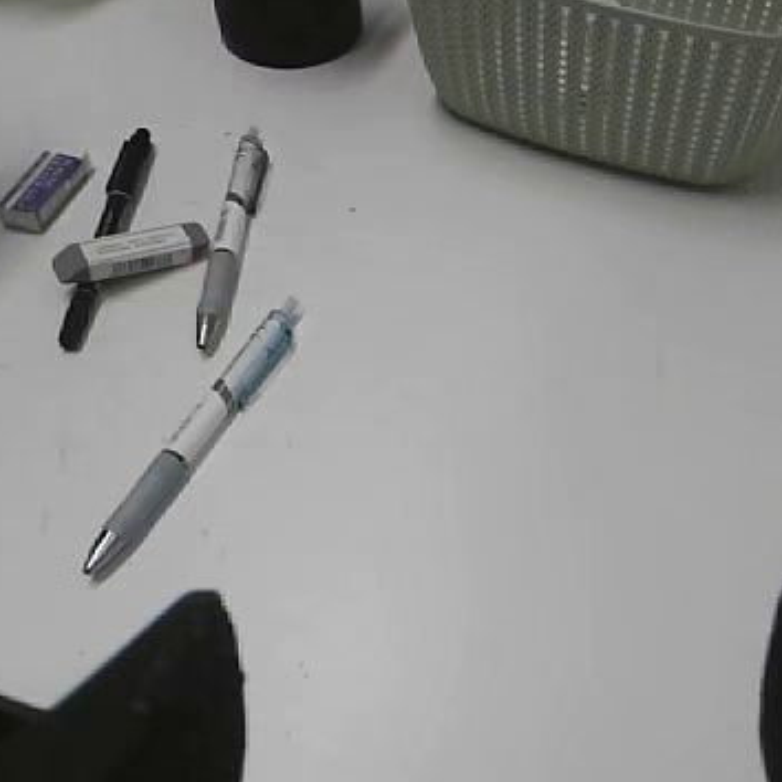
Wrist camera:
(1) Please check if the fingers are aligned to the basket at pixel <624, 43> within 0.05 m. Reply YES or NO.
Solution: NO
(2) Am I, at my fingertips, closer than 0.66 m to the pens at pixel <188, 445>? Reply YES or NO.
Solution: YES
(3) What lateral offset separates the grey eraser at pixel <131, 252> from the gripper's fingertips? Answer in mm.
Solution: 153 mm left
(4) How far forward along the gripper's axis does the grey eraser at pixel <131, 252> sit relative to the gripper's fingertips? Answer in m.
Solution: 0.355 m
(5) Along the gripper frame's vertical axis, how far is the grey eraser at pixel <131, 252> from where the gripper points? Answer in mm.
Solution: 43 mm down
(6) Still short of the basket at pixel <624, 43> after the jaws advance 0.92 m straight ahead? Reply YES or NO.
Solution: NO
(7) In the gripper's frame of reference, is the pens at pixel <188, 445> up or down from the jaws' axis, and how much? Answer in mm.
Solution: 97 mm down
